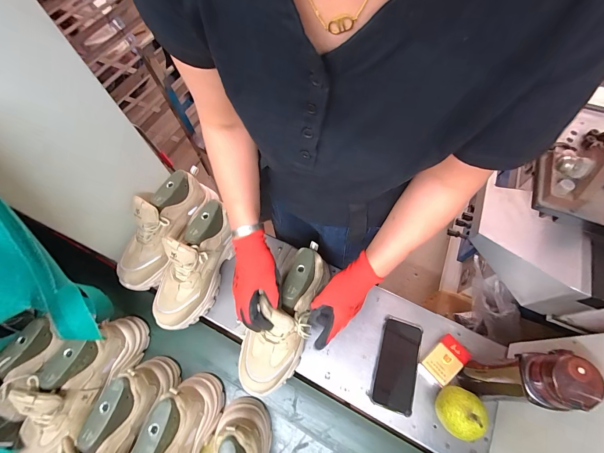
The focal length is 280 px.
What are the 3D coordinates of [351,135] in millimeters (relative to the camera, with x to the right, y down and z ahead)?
(47, -86, 266)

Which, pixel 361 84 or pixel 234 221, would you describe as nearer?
pixel 361 84

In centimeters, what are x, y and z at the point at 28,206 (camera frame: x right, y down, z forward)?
(-45.9, -3.3, 47.2)

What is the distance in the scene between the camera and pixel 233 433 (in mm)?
459

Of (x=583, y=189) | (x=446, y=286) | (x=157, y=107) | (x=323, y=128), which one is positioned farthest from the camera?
(x=157, y=107)

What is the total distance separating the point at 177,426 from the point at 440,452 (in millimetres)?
469

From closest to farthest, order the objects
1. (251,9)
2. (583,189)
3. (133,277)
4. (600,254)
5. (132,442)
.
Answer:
(251,9)
(583,189)
(600,254)
(132,442)
(133,277)

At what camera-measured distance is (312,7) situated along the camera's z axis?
18.8cm

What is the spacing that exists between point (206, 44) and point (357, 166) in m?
0.18

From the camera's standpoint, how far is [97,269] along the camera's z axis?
1.12 metres

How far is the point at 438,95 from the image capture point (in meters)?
0.22

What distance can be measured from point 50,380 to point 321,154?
0.61m

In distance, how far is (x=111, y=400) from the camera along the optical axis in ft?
1.58

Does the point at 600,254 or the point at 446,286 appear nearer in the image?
the point at 600,254

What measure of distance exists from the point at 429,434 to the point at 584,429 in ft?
0.76

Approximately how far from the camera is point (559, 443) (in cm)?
40.9

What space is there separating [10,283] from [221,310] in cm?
35.0

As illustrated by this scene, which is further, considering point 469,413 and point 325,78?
point 469,413

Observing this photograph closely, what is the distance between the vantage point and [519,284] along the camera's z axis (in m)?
0.49

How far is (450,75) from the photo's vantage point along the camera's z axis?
20.6cm

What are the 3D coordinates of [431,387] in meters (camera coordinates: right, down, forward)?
(0.258, 0.322, 0.562)

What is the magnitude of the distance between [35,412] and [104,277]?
0.77 metres

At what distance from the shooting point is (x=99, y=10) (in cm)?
158.3
